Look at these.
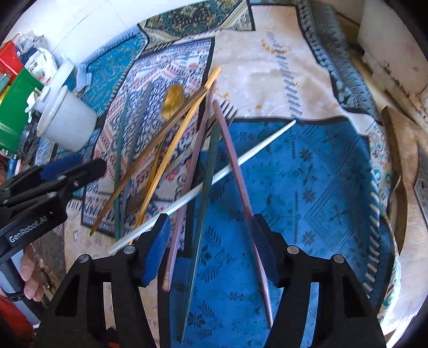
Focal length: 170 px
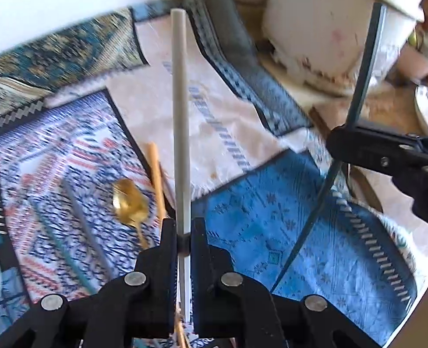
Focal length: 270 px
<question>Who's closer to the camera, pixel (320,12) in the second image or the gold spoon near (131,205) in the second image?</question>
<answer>The gold spoon near (131,205) in the second image is closer.</answer>
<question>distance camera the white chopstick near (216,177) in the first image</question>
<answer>Somewhere near 14.2 cm.</answer>
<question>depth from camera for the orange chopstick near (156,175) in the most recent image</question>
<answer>Roughly 27.8 cm.</answer>
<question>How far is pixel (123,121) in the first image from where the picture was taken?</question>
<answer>The depth is 20.7 cm.</answer>
